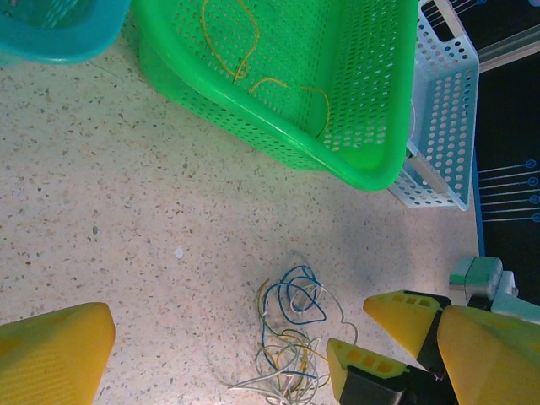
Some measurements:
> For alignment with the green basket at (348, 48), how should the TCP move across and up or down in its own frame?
Go 86 mm right and 59 mm up.
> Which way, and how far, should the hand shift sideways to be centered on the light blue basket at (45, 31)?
89 mm left, approximately.
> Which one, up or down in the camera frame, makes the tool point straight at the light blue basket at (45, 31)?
Up, in the camera frame.
